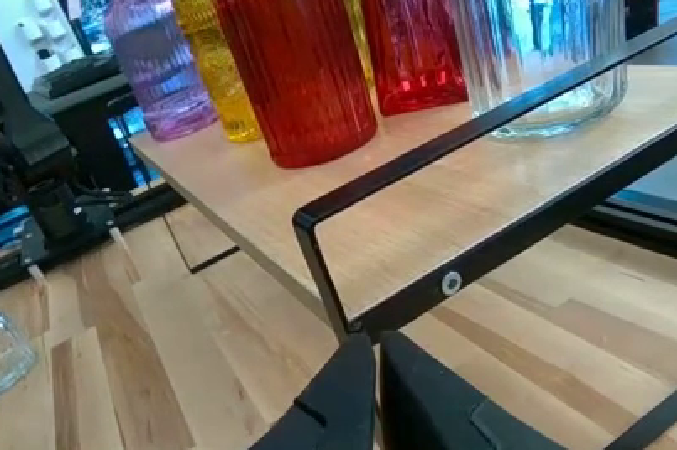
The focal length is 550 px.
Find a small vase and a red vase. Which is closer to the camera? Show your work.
Small vase: at (145, 34), depth ≈ 40.8 cm
Red vase: at (279, 2), depth ≈ 24.5 cm
Comparison: 24.5 < 40.8
Answer: red vase
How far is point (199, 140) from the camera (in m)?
0.396
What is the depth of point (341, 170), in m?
0.259
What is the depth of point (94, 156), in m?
1.038
